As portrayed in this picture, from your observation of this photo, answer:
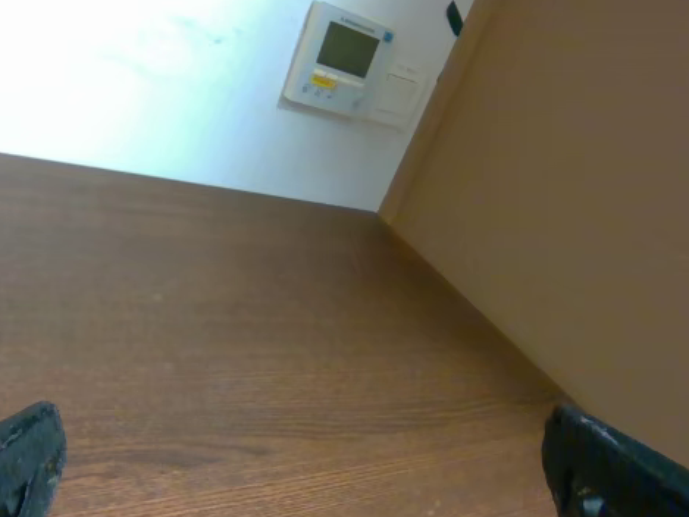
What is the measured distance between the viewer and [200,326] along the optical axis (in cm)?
38.9

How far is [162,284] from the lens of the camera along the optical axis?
415 millimetres

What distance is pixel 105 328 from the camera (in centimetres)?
34.2

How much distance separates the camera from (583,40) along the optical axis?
573mm

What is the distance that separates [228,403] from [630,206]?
0.448 meters

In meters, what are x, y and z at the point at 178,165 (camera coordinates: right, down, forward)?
(-0.220, -0.124, 0.611)

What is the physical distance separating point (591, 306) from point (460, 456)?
25.5 centimetres

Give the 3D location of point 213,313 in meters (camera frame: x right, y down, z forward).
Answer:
(-0.115, 0.048, 0.410)

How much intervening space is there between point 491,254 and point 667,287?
0.201 m

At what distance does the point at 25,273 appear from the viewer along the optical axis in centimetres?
35.3

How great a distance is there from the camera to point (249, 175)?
672 millimetres

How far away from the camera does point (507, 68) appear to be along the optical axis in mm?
653

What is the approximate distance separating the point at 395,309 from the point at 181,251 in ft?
0.813

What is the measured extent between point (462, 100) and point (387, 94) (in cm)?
10.9

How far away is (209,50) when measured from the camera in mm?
550

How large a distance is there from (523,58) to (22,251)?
0.617 m

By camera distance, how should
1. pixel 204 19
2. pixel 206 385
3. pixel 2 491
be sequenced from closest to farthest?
1. pixel 2 491
2. pixel 206 385
3. pixel 204 19

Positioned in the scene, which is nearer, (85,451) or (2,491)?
(2,491)

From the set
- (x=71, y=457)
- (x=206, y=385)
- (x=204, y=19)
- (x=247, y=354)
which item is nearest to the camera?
(x=71, y=457)

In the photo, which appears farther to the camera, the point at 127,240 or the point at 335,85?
the point at 335,85

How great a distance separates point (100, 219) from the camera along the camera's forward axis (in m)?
0.463

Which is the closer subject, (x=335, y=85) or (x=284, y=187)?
(x=335, y=85)

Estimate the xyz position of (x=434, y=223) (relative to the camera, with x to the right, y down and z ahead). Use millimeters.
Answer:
(133, -52, 732)
